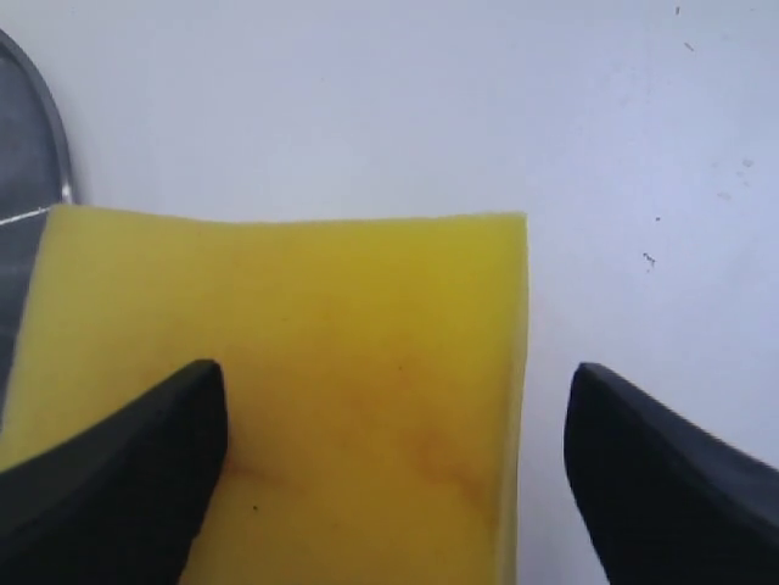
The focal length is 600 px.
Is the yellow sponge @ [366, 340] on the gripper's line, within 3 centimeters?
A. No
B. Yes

B

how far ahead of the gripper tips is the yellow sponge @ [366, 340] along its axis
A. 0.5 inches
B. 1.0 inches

A

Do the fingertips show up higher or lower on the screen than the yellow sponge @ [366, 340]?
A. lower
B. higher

A

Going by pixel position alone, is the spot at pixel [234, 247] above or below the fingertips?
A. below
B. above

B

